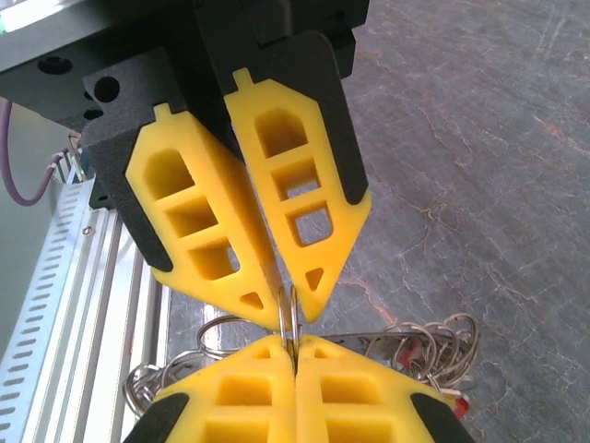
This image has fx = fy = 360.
I'd like to know which is nearer the camera: the spot at pixel (28, 94) or the spot at pixel (41, 352).
Answer: spot at pixel (28, 94)
From this vantage point, how far off is the spot at pixel (329, 380)? [metres]
Answer: 0.071
Give me the range from the camera to the spot at pixel (345, 305). [metres]
Answer: 0.287
From the camera, how far is the spot at pixel (344, 369)? [metres]
Answer: 0.072
How far away does the spot at pixel (287, 99) sit from the point where this was shot? [metres]
Answer: 0.083
What depth would a depth sensor at the camera report for the spot at pixel (253, 89)? [metres]
Answer: 0.082
Report the point-to-point distance between the spot at pixel (287, 99) and the spot at pixel (41, 352). [metres]
Answer: 0.346
